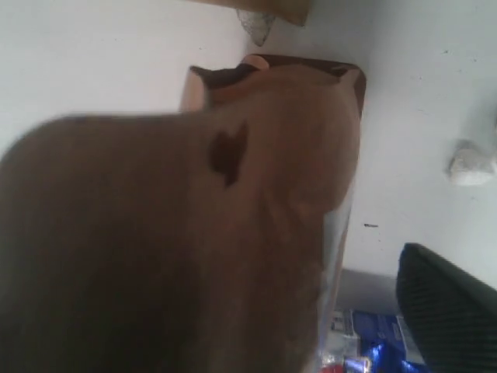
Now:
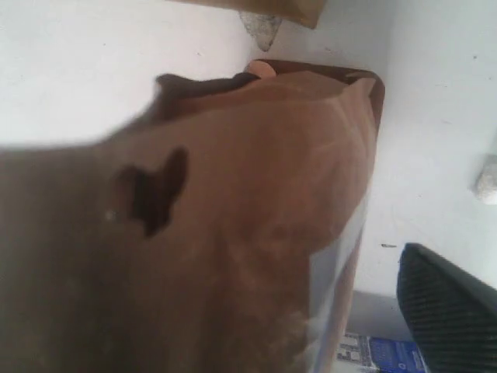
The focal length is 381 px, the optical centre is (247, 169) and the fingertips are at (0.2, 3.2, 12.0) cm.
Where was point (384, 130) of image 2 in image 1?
[366, 118]
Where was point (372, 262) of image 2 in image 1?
[356, 240]
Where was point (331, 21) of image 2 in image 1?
[318, 19]
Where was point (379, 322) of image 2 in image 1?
[361, 297]
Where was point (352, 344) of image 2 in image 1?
[337, 316]
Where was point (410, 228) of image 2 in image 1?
[390, 209]
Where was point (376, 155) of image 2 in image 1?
[359, 141]
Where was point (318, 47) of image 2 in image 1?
[307, 43]
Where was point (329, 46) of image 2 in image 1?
[317, 41]
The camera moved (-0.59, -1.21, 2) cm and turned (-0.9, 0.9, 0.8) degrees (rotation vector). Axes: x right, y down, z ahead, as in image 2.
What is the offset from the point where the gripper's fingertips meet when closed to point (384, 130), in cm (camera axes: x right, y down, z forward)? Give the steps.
Match in image 1: (366, 118)
Lens distortion: small
Corrected for the turn = (366, 118) rotated by (0.9, -0.9, -0.8) degrees = (359, 111)
Shift in x = 359 − 384 = -25 px
Pixels from centre = 359 − 247 = 112 px
Depth = (focal length × move right − pixels from centre × move ahead) ÷ shift = (381 × (-0.59) − 112 × 2) ÷ (-25) = (-224.79 − 224) ÷ (-25) = -448.79 ÷ (-25) = 18.0 cm
Right of the camera = (x − centre x) × depth ÷ focal length = (384 − 247) × 18.0 ÷ 381 = 6.5 cm
Down from the camera = (y − centre y) × depth ÷ focal length = (130 − 169) × 18.0 ÷ 381 = -1.8 cm
From the fingertips = (right, down, depth) − fingertips = (6.5, -1.8, 18.0) − (0.2, 3.2, 12.0) = (6.3, -5.0, 6.0) cm
Is that point where the fingertips would close? no
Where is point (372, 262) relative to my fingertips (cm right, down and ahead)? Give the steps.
Match in image 1: (356, 240)
Lens distortion: small
Corrected for the turn = (356, 240) rotated by (0.9, -0.9, -0.8) degrees = (350, 232)
Shift in y = 232 − 262 = -30 px
Pixels from centre = 232 − 169 = 63 px
Depth = (focal length × move down − pixels from centre × move ahead) ÷ shift = (381 × (-1.21) − 63 × 2) ÷ (-30) = (-461.01 − 126) ÷ (-30) = -587.01 ÷ (-30) = 19.6 cm
Right of the camera = (x − centre x) × depth ÷ focal length = (372 − 247) × 19.6 ÷ 381 = 6.4 cm
Down from the camera = (y − centre y) × depth ÷ focal length = (262 − 169) × 19.6 ÷ 381 = 4.8 cm
From the fingertips = (right, down, depth) − fingertips = (6.4, 4.8, 19.6) − (0.2, 3.2, 12.0) = (6.2, 1.6, 7.6) cm
Is that point where the fingertips would close? no
